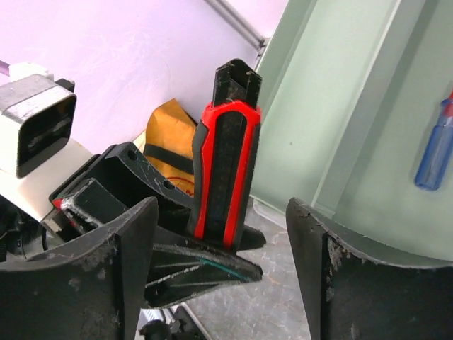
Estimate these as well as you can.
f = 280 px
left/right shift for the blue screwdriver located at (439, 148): 8.6 inches to the right
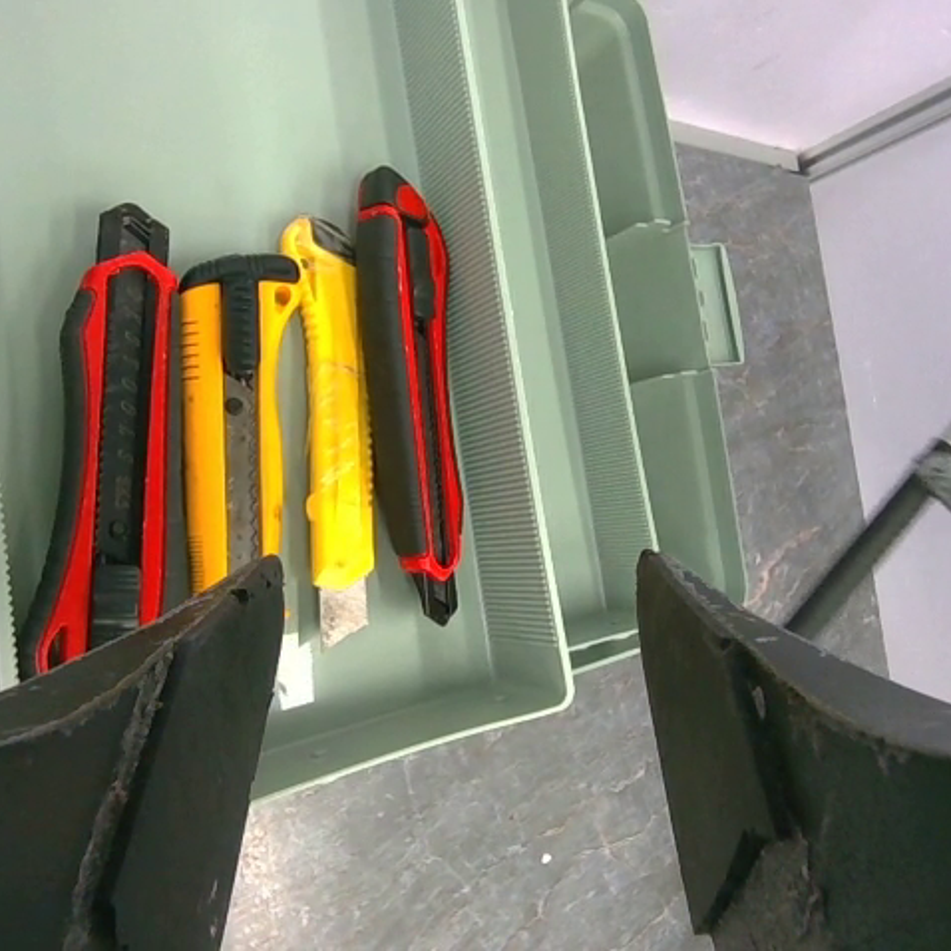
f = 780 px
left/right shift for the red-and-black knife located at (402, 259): 0.8 inches to the left
